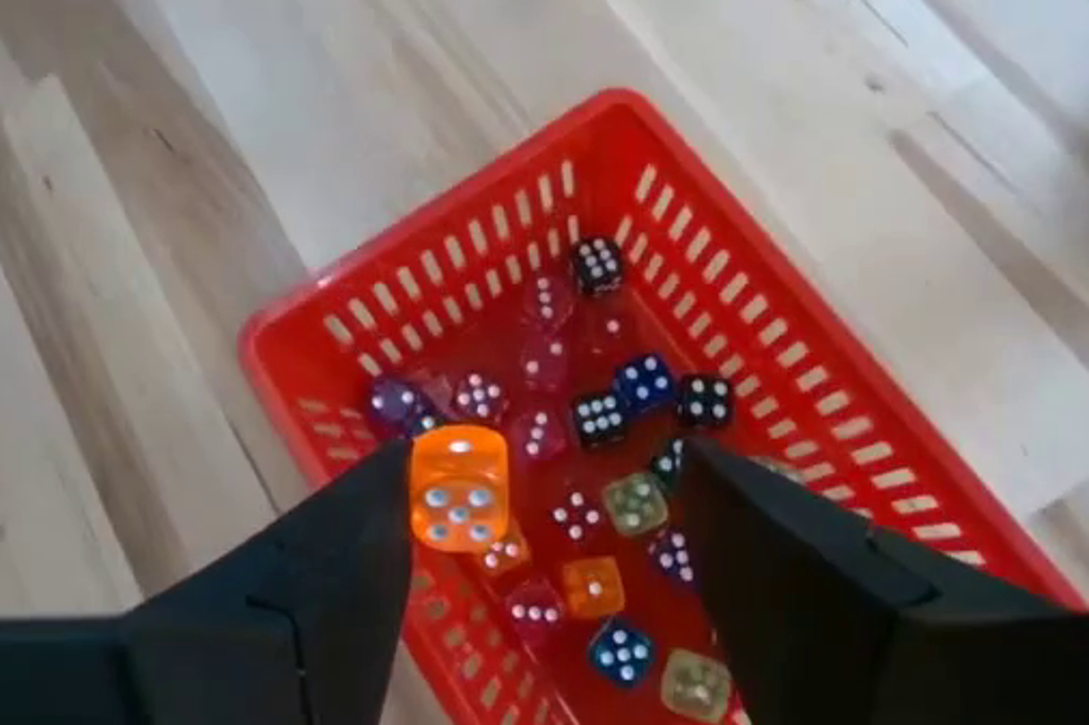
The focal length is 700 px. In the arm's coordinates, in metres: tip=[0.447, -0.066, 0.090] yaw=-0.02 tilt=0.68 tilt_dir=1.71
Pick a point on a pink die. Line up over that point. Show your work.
Pink die: at (481, 396)
Spot straight below the gripper: (570, 506)
Offset right in the image ≈ -0.025 m
Offset up in the image ≈ 0.031 m
Image right, in the arm's axes = (cos(yaw), sin(yaw)) = (cos(-0.02), sin(-0.02)) = (1.000, -0.020)
Image up, in the arm's axes = (-sin(yaw), cos(yaw)) = (0.020, 1.000)
Move = offset right * image right + offset up * image up = -0.025 * (1.000, -0.020) + 0.031 * (0.020, 1.000) = (-0.024, 0.032) m
Goal = tip + move = (0.447, -0.066) + (-0.024, 0.032) = (0.423, -0.034) m
Distance to move = sqrt((-0.024)^2 + 0.032^2) = 0.040 m
Lined up to begin with (within 0.02 m)? 0.040 >= 0.02, so no
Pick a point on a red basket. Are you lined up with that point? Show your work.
Red basket: at (610, 179)
Spot straight below the gripper: (570, 506)
Offset right in the image ≈ 0.013 m
Offset up in the image ≈ 0.082 m
Image right, in the arm's axes = (cos(yaw), sin(yaw)) = (cos(-0.02), sin(-0.02)) = (1.000, -0.020)
Image up, in the arm's axes = (-sin(yaw), cos(yaw)) = (0.020, 1.000)
Move = offset right * image right + offset up * image up = 0.013 * (1.000, -0.020) + 0.082 * (0.020, 1.000) = (0.015, 0.082) m
Goal = tip + move = (0.447, -0.066) + (0.015, 0.082) = (0.462, 0.016) m
Distance to move = sqrt(0.015^2 + 0.082^2) = 0.083 m
Lined up (within 0.02 m)? 0.083 >= 0.02, so no
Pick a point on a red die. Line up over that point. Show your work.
Red die: at (547, 310)
Spot straight below the gripper: (570, 506)
Offset right in the image ≈ -0.005 m
Offset up in the image ≈ 0.056 m
Image right, in the arm's axes = (cos(yaw), sin(yaw)) = (cos(-0.02), sin(-0.02)) = (1.000, -0.020)
Image up, in the arm's axes = (-sin(yaw), cos(yaw)) = (0.020, 1.000)
Move = offset right * image right + offset up * image up = -0.005 * (1.000, -0.020) + 0.056 * (0.020, 1.000) = (-0.004, 0.056) m
Goal = tip + move = (0.447, -0.066) + (-0.004, 0.056) = (0.443, -0.010) m
Distance to move = sqrt((-0.004)^2 + 0.056^2) = 0.056 m
Lined up to begin with (within 0.02 m)? 0.056 >= 0.02, so no
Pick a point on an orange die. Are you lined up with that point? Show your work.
Orange die: at (595, 592)
Spot straight below the gripper: (570, 506)
Offset right in the image ≈ 0.005 m
Offset up in the image ≈ -0.023 m
Image right, in the arm's axes = (cos(yaw), sin(yaw)) = (cos(-0.02), sin(-0.02)) = (1.000, -0.020)
Image up, in the arm's axes = (-sin(yaw), cos(yaw)) = (0.020, 1.000)
Move = offset right * image right + offset up * image up = 0.005 * (1.000, -0.020) + (-0.023) * (0.020, 1.000) = (0.005, -0.023) m
Goal = tip + move = (0.447, -0.066) + (0.005, -0.023) = (0.452, -0.089) m
Distance to move = sqrt(0.005^2 + (-0.023)^2) = 0.024 m
Lined up (within 0.02 m)? 0.024 >= 0.02, so no
